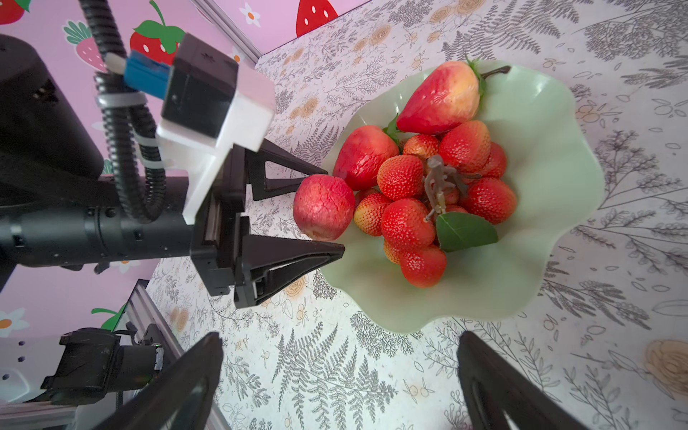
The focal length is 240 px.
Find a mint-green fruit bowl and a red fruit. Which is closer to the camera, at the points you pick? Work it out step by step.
Mint-green fruit bowl: at (488, 285), depth ≈ 16.8 cm
Red fruit: at (323, 199), depth ≈ 19.5 cm
Depths: 16.8 < 19.5
Closer to the camera: mint-green fruit bowl
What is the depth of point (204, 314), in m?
0.424
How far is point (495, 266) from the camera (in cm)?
17.9
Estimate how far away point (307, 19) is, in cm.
61.7
